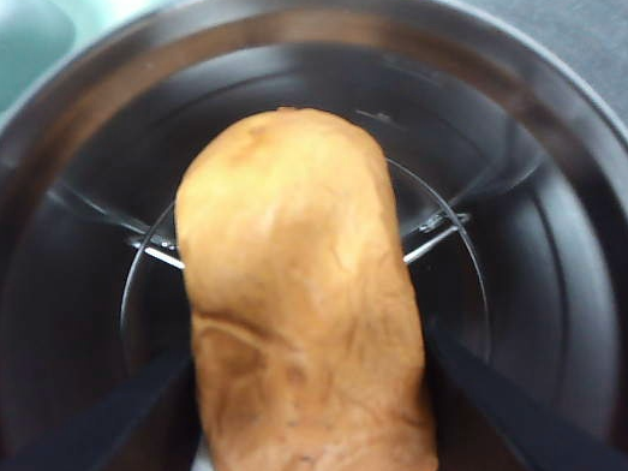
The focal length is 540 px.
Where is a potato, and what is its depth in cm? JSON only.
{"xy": [298, 311], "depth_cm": 10.1}
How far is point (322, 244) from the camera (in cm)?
10.4
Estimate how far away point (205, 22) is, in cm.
10.5
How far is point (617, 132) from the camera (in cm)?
10.5
